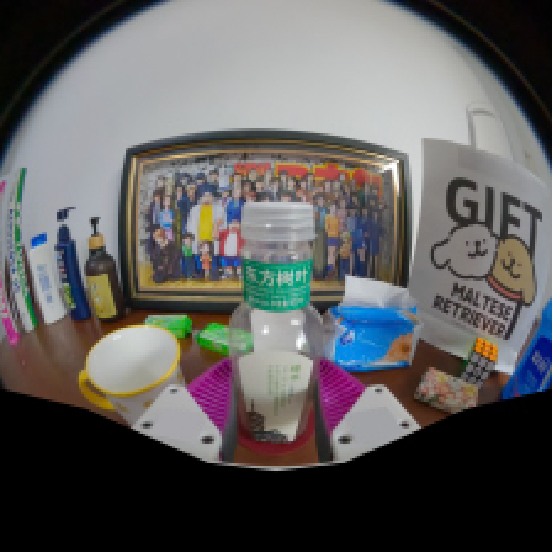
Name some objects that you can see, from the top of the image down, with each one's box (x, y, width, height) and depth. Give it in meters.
- framed picture: [118, 131, 291, 182], 0.356 m
- brown pump bottle: [84, 217, 42, 103], 0.282 m
- blue tissue pack: [325, 306, 94, 66], 0.249 m
- green small packet: [145, 315, 47, 23], 0.313 m
- green small packet: [195, 323, 59, 32], 0.291 m
- white yellow mug: [79, 325, 106, 101], 0.165 m

